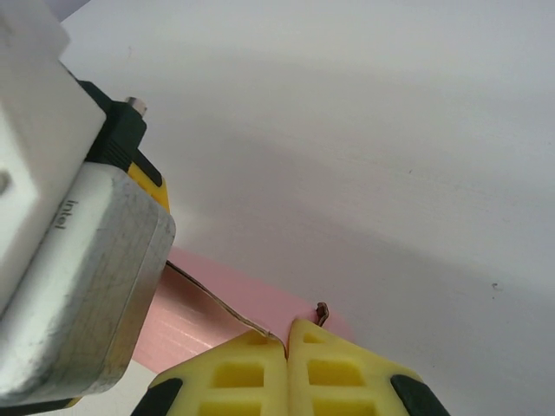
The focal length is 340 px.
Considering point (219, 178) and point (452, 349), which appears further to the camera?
point (219, 178)

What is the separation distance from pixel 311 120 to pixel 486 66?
0.158 m

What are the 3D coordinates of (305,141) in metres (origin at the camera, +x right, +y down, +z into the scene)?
(0.023, -0.057, 0.291)

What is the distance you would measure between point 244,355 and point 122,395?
0.602 feet

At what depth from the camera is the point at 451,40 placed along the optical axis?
12.58 inches

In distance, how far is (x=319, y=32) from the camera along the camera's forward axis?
37.7 cm

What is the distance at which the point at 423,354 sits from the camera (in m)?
0.185

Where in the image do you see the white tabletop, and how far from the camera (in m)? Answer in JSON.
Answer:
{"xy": [364, 130], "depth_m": 0.283}

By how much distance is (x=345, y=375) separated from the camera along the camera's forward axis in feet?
0.238

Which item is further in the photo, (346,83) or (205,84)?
(205,84)

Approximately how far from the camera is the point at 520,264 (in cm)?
19.8

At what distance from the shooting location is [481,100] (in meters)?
0.272

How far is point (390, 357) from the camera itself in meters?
0.188

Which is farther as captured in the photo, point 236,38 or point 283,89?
point 236,38

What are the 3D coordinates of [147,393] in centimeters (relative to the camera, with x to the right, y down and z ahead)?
(-2.4, 3.4, 6.1)

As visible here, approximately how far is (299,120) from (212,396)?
27.3 centimetres

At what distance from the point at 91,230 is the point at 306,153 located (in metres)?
0.229

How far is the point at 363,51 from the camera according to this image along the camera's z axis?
34.1 centimetres
